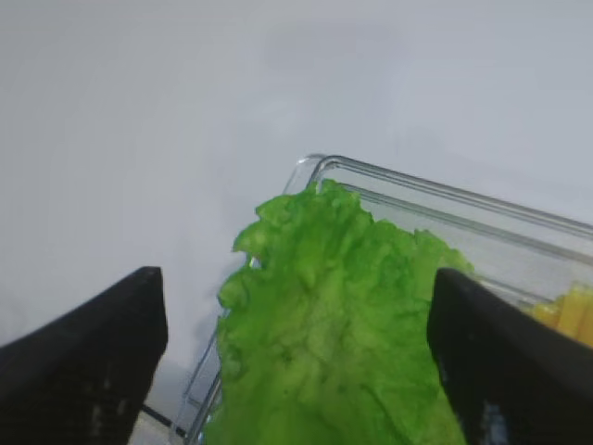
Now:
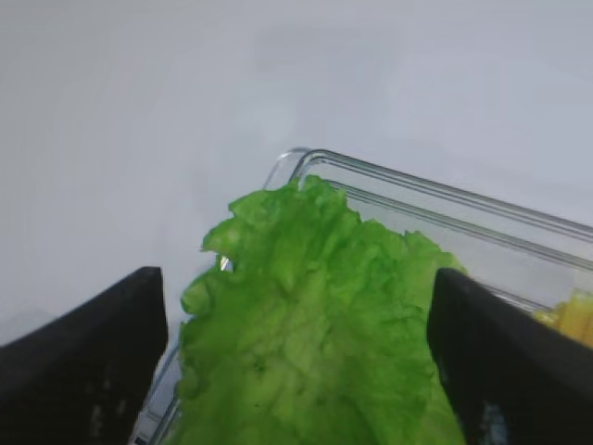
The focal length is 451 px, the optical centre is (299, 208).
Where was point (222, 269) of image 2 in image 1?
[251, 267]
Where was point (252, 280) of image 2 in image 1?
[279, 277]
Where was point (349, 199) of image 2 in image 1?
[362, 201]
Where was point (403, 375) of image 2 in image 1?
[417, 364]
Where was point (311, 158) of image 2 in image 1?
[327, 164]
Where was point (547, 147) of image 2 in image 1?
[545, 149]
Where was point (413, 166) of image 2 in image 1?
[419, 169]
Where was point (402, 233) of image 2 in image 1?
[412, 231]
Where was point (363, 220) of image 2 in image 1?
[375, 220]
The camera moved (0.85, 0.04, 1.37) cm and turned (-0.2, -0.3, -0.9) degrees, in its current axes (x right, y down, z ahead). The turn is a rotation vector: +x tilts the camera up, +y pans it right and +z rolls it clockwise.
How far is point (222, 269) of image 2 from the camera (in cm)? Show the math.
In image 1: (251, 267)
Lens distortion: small
With the camera's turn undone = (251, 267) rotated by (0.2, 0.3, 0.9) degrees = (253, 265)
Disparity in x = 253 - 222 = 31 px
Pixels from centre = 253 - 299 = -46 px
Depth = (focal length · move right - pixels from centre · move ahead) / disparity = (451 · 0.85 - (-46) · 1.37) / 31 = (383.35 - (-63.02)) / 31 = 446.37 / 31 = 14.4 cm
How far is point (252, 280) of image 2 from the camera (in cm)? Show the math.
In image 1: (279, 277)
Lens distortion: small
With the camera's turn undone = (279, 277) rotated by (0.2, 0.3, 0.9) degrees = (280, 275)
Disparity in x = 280 - 252 = 28 px
Pixels from centre = 280 - 299 = -19 px
Depth = (focal length · move right - pixels from centre · move ahead) / disparity = (451 · 0.85 - (-19) · 1.37) / 28 = (383.35 - (-26.03)) / 28 = 409.38 / 28 = 14.6 cm
